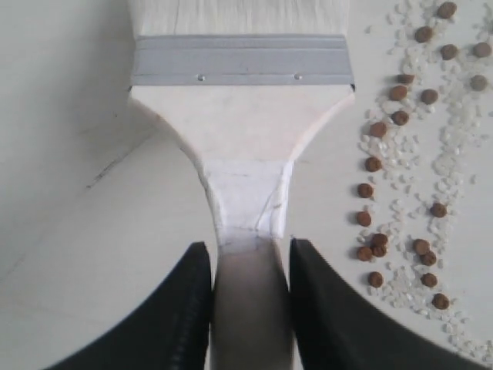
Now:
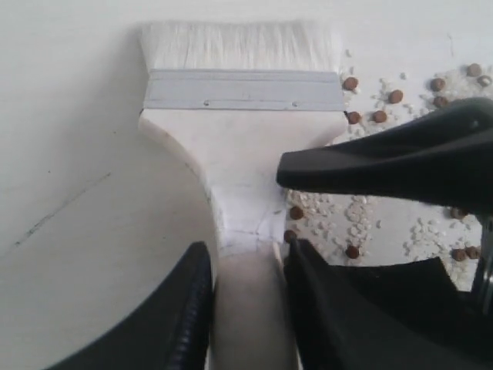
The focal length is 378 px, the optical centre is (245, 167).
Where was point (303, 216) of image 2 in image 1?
[382, 167]
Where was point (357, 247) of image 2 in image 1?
[444, 205]
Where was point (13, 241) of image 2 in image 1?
[85, 184]
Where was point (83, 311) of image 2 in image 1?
[151, 255]
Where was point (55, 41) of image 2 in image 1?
out of view
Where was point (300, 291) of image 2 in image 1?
on the gripper
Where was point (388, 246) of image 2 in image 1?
[484, 204]
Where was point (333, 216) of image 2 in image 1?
[417, 168]
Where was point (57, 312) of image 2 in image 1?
[126, 255]
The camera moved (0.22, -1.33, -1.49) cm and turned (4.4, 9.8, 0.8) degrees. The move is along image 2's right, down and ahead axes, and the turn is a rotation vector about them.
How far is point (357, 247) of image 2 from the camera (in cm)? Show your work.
Same point in image 1: (444, 205)
Lens distortion: small
With the camera's turn undone = (444, 205) rotated by (-4.4, -9.8, -0.8) degrees = (370, 229)
Disparity in y = 229 - 247 = -18 px
Pixels from centre = 229 - 167 = 62 px
Depth = (focal length * move down - pixels from centre * move ahead) / disparity = (378 * (-1.33) - 62 * (-1.49)) / (-18) = (-502.74 - (-92.38)) / (-18) = -410.36 / (-18) = 22.8 cm
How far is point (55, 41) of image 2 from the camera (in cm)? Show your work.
Same point in image 1: out of view, so can't triangulate
Estimated depth: about 20.4 cm
